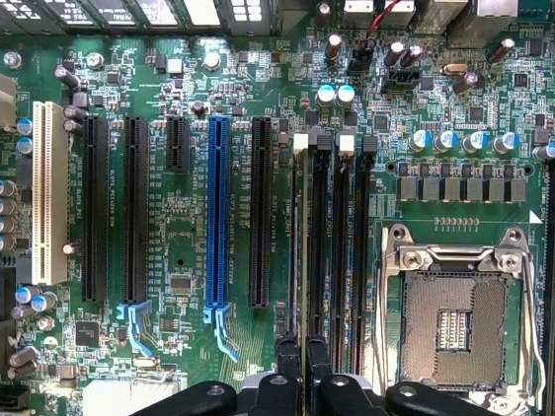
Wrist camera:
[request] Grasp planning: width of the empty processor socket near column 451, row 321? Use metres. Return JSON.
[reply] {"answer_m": 0.049}
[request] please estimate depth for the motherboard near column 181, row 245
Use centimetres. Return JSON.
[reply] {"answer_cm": 19.4}
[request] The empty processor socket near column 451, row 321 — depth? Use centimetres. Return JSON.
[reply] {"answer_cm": 18.9}
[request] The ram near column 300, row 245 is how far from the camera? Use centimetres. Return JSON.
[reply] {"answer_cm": 19.0}
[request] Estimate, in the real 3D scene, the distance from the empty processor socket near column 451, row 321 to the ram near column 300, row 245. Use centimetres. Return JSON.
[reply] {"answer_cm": 8.3}
